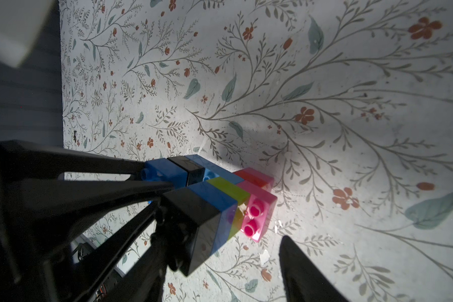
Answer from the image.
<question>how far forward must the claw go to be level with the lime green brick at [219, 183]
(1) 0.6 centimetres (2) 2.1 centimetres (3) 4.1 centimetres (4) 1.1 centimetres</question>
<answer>3</answer>
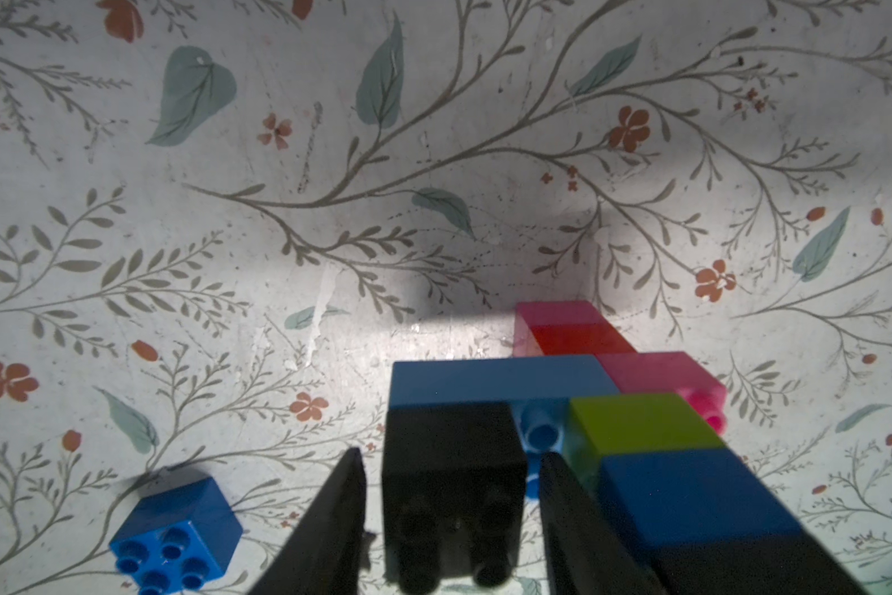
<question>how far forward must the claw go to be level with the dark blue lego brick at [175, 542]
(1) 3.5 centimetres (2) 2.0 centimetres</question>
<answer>2</answer>
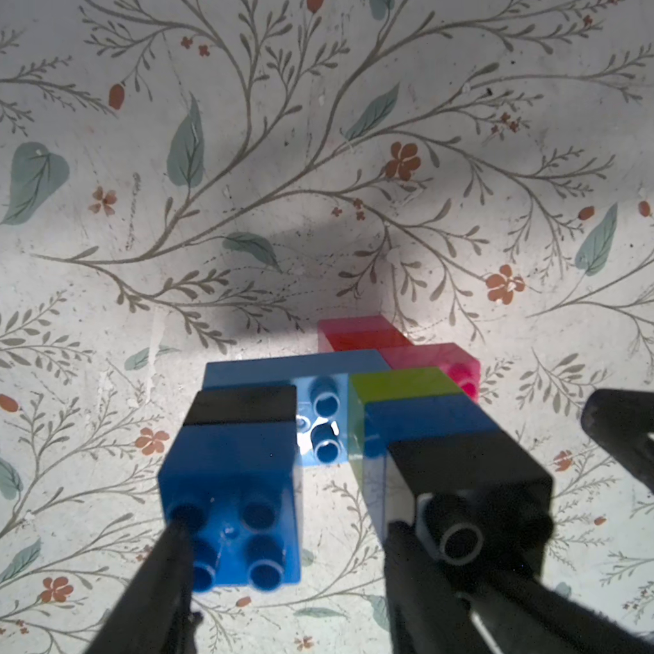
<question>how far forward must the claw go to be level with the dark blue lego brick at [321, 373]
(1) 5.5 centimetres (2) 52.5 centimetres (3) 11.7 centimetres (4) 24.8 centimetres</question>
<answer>1</answer>
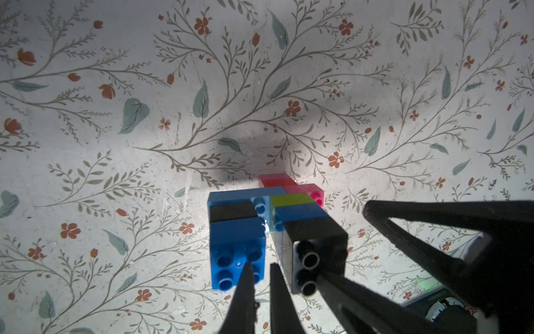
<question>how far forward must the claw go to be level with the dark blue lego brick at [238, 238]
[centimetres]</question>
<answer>1.4 centimetres</answer>
